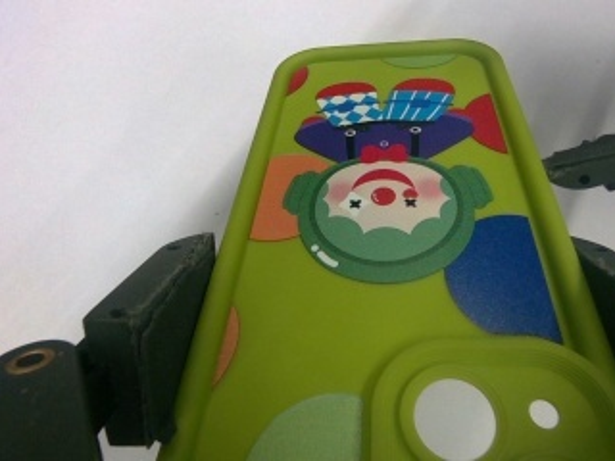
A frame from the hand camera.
is the point at x=129, y=135 further away than 0.5 m from cam
Reply YES or NO. NO
Camera-to-point at x=483, y=54 range? [metres] Leave out the unit. 0.119
What's the spatial distance between the case at x=387, y=289 and the point at x=391, y=323? [metres] Leave out the unit. 0.007
Camera distance of the point at x=352, y=202? [metres] Leave out the unit. 0.090
